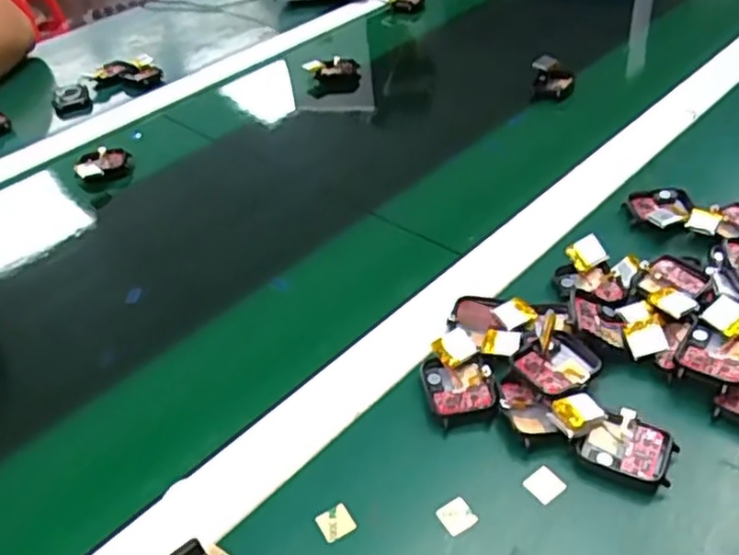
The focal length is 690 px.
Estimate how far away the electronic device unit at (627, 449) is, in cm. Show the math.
Edges: (574, 444), (670, 485)
Real size ≈ 5.3 cm
Apparent size = √((670 − 574)² + (485 − 444)²) = 104 px
Distance from the camera = focal length × real size ÷ apparent size = 690 × 5.3 ÷ 104 = 35.2 cm
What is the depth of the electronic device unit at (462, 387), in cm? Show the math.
Edges: (422, 386), (495, 386)
Real size ≈ 4.1 cm
Apparent size = 495 − 422 = 73 px
Distance from the camera = focal length × real size ÷ apparent size = 690 × 4.1 ÷ 73 = 38.8 cm
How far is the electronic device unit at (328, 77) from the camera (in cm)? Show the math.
Edges: (308, 73), (360, 64)
Real size ≈ 5.7 cm
Apparent size = √((360 − 308)² + (73 − 64)²) = 53 px
Distance from the camera = focal length × real size ÷ apparent size = 690 × 5.7 ÷ 53 = 74.2 cm
